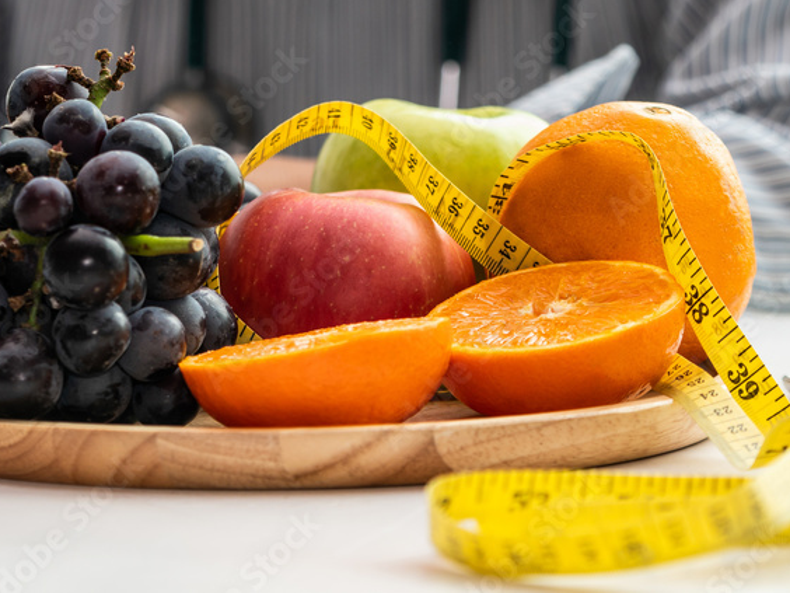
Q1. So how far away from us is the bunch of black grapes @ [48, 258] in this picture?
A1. From the look of it, the bunch of black grapes @ [48, 258] is 55.3 cm from the camera.

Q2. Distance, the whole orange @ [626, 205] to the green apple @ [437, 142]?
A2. distance from the whole orange @ [626, 205] to the green apple @ [437, 142] is roughly 10.2 cm

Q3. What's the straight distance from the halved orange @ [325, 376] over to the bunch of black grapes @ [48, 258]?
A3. The segment joining the halved orange @ [325, 376] and the bunch of black grapes @ [48, 258] has a length of 8.2 cm.

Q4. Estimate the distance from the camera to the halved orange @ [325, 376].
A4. Relative to the camera, the halved orange @ [325, 376] sits at a depth of 56.2 cm.

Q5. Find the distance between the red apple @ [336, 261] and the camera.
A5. The red apple @ [336, 261] is at a depth of 62.4 cm.

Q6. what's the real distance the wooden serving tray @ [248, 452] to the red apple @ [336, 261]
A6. The vector from the wooden serving tray @ [248, 452] to the red apple @ [336, 261] has a length of 9.0 cm.

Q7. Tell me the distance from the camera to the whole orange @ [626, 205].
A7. From the lens, the whole orange @ [626, 205] is about 63.7 cm away.

